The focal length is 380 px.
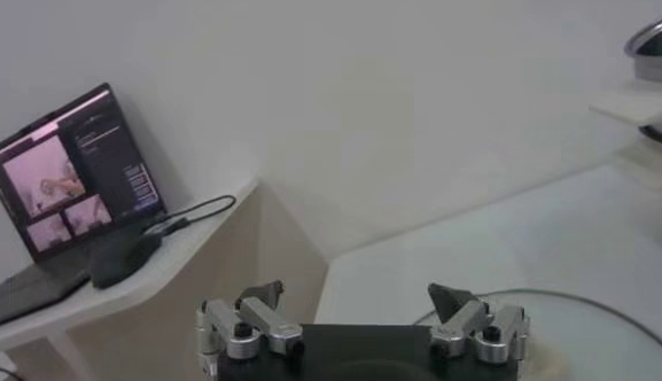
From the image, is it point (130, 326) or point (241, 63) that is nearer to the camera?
point (241, 63)

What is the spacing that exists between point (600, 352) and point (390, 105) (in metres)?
0.445

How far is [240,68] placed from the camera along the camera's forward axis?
0.661m

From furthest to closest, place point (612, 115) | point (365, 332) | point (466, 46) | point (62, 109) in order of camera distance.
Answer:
point (62, 109) → point (466, 46) → point (612, 115) → point (365, 332)

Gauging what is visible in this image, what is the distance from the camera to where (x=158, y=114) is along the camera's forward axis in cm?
71.8

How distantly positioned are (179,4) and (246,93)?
18.0cm

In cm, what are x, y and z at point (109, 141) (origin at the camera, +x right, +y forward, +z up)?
(-41.1, 71.1, 9.0)

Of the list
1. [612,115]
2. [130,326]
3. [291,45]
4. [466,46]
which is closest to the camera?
[612,115]

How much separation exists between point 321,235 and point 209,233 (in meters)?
0.276

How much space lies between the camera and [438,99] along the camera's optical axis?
61.5 cm

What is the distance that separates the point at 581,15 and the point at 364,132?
1.191 feet

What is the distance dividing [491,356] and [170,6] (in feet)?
2.337

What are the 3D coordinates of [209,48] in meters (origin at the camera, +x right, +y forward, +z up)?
(-0.209, 0.660, 0.244)

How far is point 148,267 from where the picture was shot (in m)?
0.442

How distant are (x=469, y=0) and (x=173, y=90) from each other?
52.3 centimetres

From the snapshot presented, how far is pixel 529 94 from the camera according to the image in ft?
1.920

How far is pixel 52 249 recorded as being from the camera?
79.0cm

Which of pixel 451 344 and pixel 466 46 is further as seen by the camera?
pixel 466 46

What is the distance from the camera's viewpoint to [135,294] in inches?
15.37

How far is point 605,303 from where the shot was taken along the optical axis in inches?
14.44

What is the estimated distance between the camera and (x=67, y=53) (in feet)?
2.328

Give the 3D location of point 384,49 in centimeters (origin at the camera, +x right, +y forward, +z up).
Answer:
(8.7, 60.7, 22.5)
